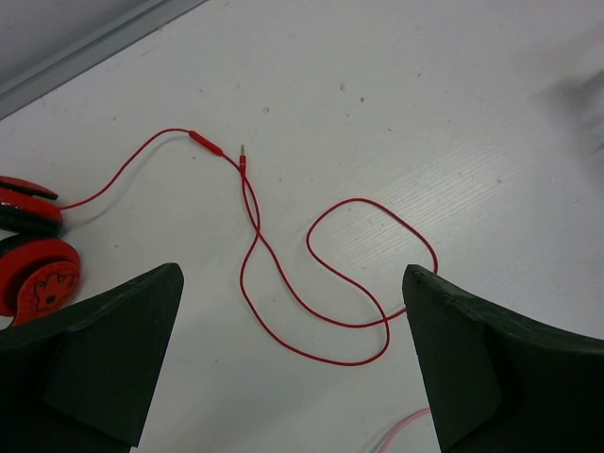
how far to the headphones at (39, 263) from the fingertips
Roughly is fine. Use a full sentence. The distance from the fingertips to the headphones at (39, 263) is 12 inches.
